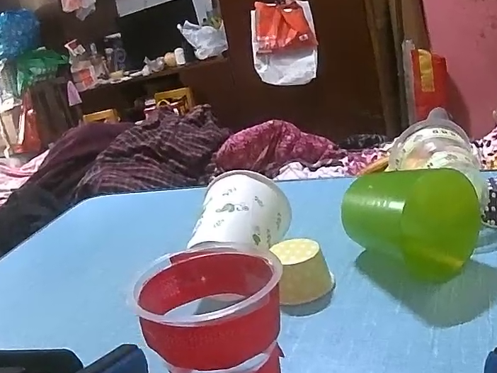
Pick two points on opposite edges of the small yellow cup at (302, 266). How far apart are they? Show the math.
True size ≈ 4.5 cm
Edges: (297, 238), (309, 303)
Size in pixels = √((309 − 297)² + (303 − 238)²) = 66 px
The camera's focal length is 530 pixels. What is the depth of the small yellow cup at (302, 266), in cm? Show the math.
Distance = focal length × true size / size in pixels = 530 × 4.5 / 66 = 36.1 cm
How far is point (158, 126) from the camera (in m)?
1.542
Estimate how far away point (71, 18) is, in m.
3.019
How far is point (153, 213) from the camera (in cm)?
55.0
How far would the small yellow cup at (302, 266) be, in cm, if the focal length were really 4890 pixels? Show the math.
Distance = focal length × true size / size in pixels = 4890 × 4.5 / 66 = 333.4 cm
